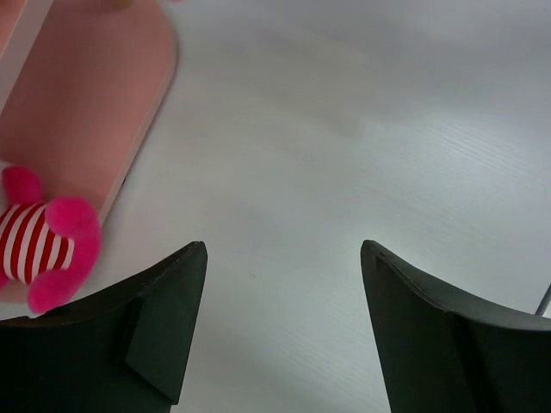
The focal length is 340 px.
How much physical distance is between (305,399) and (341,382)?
4.4 centimetres

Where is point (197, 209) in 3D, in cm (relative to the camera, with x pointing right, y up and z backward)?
(-9.4, -0.3, -38.3)

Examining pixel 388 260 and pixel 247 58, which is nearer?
pixel 388 260

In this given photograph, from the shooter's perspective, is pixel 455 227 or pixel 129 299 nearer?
pixel 129 299

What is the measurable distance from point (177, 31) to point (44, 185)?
236mm

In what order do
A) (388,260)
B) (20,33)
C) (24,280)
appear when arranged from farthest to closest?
(24,280) > (20,33) > (388,260)

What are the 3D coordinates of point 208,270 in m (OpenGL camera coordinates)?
(-0.080, -0.072, -0.379)

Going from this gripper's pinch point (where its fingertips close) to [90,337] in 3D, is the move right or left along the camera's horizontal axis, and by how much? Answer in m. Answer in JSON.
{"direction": "left", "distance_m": 0.037}

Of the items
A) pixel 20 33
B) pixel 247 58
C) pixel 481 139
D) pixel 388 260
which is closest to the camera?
pixel 388 260

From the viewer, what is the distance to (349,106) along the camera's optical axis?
365 mm

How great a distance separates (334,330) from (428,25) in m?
0.343

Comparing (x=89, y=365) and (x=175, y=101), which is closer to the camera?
(x=89, y=365)

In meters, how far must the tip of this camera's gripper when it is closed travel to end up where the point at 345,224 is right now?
0.223

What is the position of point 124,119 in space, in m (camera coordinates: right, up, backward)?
(-0.173, 0.098, -0.372)

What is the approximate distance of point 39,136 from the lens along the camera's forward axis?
1.257 feet

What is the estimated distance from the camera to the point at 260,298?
0.370 m

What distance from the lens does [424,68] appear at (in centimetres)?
35.6

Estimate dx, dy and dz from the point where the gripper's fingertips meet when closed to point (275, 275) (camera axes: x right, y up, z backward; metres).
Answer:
(-0.006, -0.056, -0.220)

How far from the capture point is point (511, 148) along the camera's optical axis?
0.342 meters

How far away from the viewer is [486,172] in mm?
345

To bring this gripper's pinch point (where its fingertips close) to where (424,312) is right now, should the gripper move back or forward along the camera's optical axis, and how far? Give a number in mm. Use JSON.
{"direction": "back", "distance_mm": 68}

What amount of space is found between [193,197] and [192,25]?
203 mm

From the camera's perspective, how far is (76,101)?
1.243ft

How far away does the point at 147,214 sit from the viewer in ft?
1.281

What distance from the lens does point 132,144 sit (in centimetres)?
37.0

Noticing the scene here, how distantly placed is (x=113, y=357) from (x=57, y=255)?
0.305 metres

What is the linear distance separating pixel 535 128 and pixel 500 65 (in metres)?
0.075
